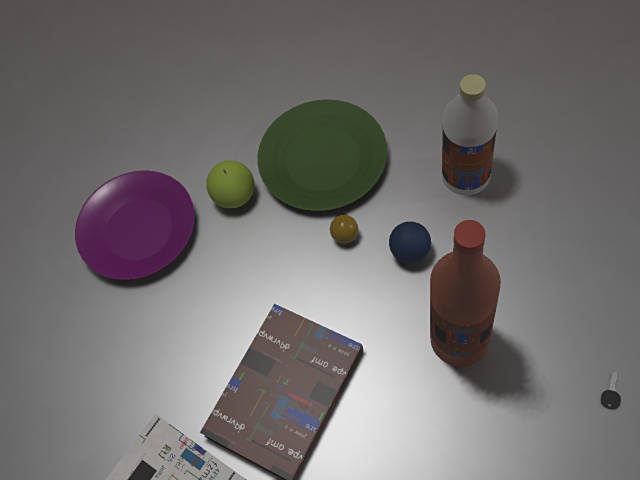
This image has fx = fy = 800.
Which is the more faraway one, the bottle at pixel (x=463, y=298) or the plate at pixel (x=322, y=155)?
The plate

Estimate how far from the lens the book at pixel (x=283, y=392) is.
101.2 cm

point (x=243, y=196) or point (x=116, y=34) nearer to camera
Point (x=243, y=196)

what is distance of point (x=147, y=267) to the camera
112.6 cm

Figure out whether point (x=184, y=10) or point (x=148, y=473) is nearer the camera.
Point (x=148, y=473)

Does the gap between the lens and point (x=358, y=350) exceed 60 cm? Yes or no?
Yes

